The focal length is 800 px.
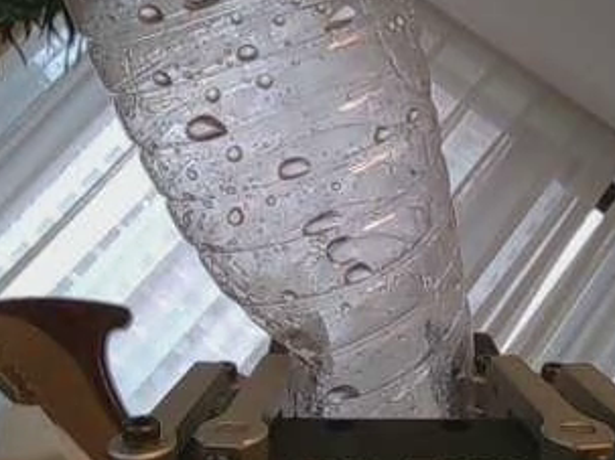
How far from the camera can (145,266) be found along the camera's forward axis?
256.8 cm

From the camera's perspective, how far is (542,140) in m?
2.668

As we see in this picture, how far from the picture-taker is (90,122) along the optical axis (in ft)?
8.933

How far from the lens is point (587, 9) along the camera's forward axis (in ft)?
6.746

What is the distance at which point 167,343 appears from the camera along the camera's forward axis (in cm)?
250.6

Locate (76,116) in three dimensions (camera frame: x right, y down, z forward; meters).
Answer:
(-0.790, -0.394, 2.733)

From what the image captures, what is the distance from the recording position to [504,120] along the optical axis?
2.688 metres

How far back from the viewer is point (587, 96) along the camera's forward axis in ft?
7.998

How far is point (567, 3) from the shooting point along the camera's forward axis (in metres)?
2.103

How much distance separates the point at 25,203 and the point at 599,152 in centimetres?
193.1

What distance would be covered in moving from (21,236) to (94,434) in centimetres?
103.7

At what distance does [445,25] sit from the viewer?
9.101 feet

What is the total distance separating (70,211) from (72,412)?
976mm

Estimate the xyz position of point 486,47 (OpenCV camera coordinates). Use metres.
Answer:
(0.636, -0.651, 2.754)

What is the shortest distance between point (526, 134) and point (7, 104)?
70.62 inches

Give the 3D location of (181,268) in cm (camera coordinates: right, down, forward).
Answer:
(-39.4, 11.7, 255.5)
